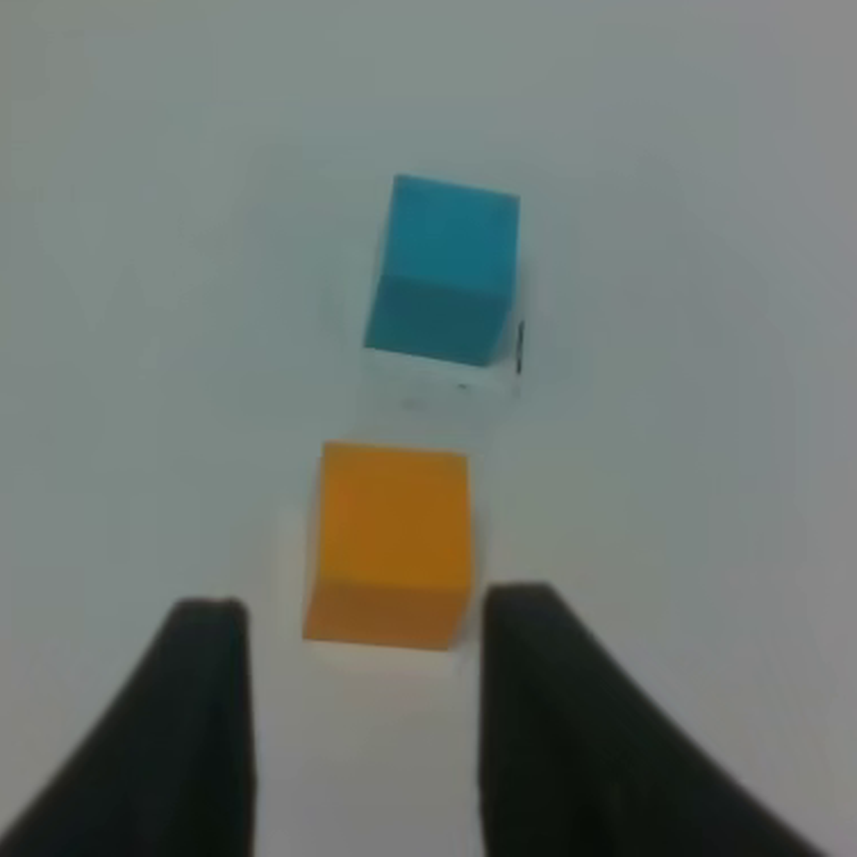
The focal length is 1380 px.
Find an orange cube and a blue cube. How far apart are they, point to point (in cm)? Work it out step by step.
Orange cube: pixel (389, 544), depth ~ 35.0 cm
Blue cube: pixel (448, 271), depth ~ 41.1 cm
Offset in the image plane ~ 7.4 cm
Depth offset = 41.1 - 35.0 = 6.1 cm
Straight-line distance = sqrt(offset in the image plane**2 + depth offset**2) = sqrt(7.4**2 + 6.1**2) = 9.6 cm
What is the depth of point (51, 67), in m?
0.504
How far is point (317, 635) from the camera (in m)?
0.372
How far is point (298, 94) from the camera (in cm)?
51.0
